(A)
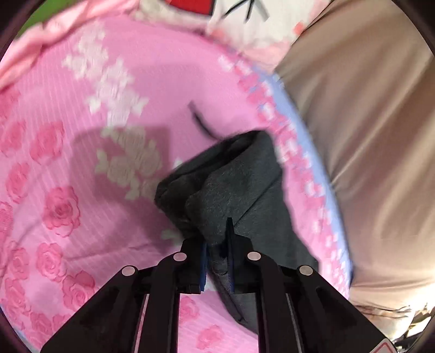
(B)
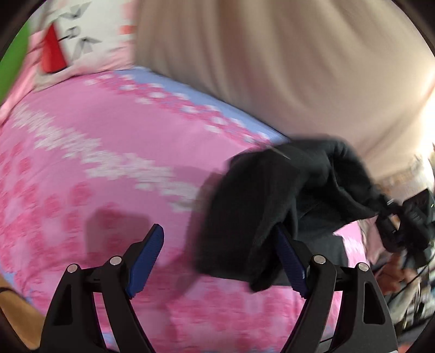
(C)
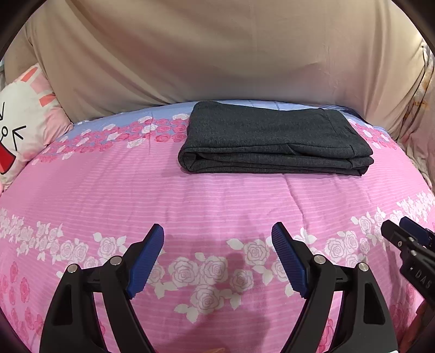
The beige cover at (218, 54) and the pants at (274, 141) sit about 24.8 centimeters from each other.
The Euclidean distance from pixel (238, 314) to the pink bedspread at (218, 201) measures 11.5 centimeters.
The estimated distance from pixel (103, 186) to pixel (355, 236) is 32.3 centimeters.
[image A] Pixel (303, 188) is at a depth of 32.0 centimeters.
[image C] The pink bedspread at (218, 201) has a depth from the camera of 17.8 centimeters.
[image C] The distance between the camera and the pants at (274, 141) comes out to 18.8 centimeters.
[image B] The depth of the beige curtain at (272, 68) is 37.3 centimeters.
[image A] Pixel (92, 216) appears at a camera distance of 10.3 centimeters.
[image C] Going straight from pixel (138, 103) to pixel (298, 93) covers 44.7 centimeters.
